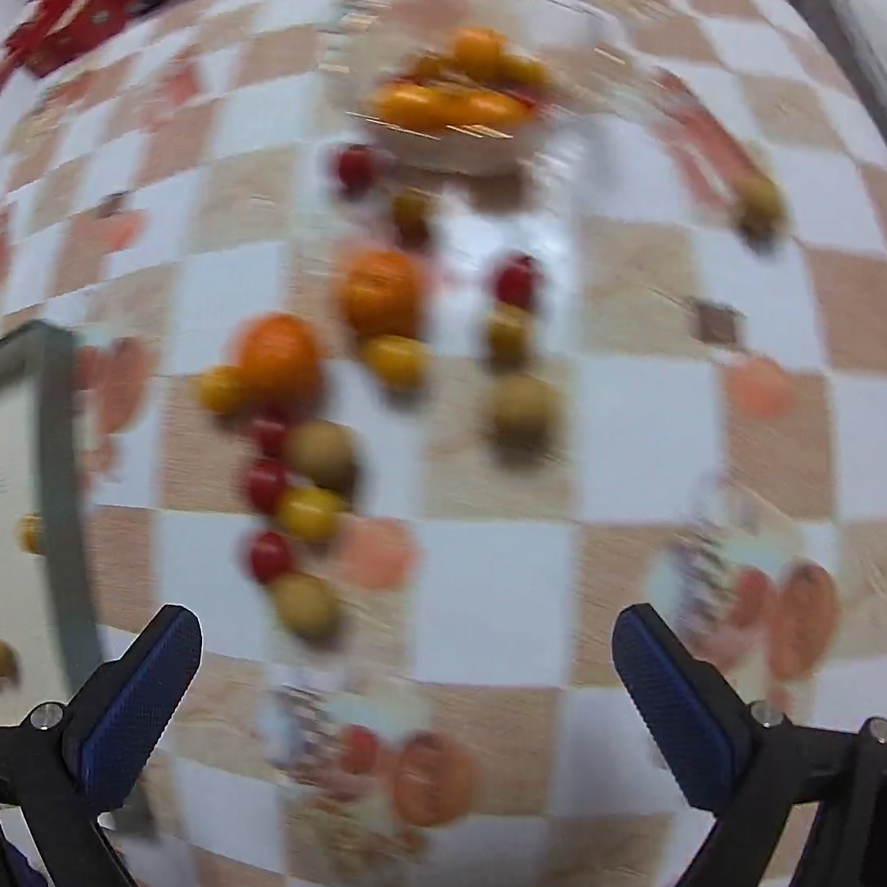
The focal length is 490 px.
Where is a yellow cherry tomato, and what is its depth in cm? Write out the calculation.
Position in the image: (308, 511)
Edges: (280, 501), (337, 523)
Apparent span = sqrt((337 - 280)^2 + (523 - 501)^2) = 61 px
True span ≈ 2.4 cm
Distance from the camera = focal length * true span / apparent span = 490 * 2.4 / 61 = 19.3 cm
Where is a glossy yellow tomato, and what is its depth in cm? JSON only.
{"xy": [219, 388], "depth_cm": 19.6}
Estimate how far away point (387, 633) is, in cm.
19.1
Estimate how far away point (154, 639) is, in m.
0.09
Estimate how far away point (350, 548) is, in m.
0.20
